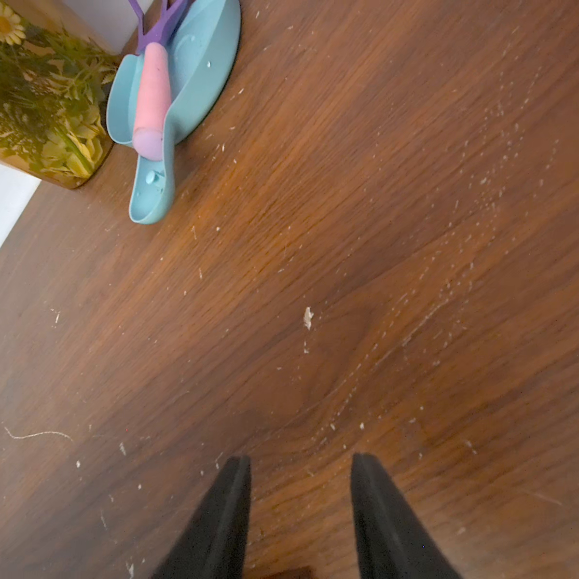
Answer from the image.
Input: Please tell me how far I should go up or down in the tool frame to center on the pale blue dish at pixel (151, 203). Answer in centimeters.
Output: It's 3.8 centimeters up.
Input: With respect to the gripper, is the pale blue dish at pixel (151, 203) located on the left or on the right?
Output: Left, that's it.
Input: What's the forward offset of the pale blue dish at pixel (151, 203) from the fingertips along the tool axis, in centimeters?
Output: 16.4 centimeters.
